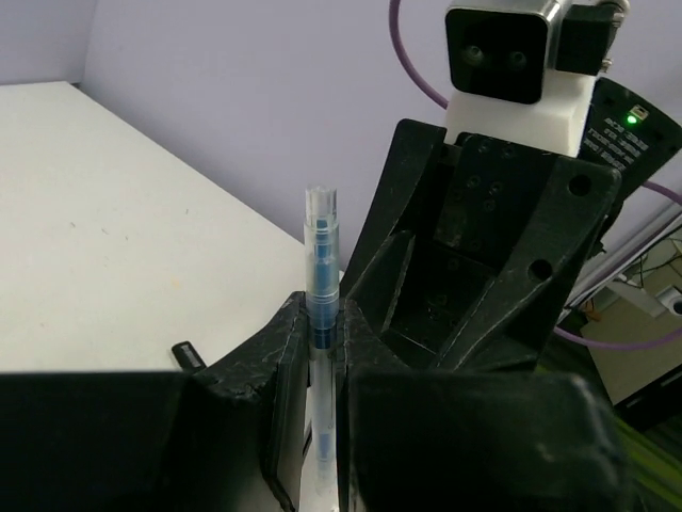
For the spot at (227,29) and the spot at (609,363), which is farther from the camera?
the spot at (609,363)
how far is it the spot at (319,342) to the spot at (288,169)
0.696 m
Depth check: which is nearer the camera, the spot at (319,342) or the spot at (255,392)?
the spot at (255,392)
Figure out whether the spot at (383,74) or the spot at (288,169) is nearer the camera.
the spot at (383,74)
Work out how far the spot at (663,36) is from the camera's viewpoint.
0.554 m
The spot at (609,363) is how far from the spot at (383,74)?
3.102 m
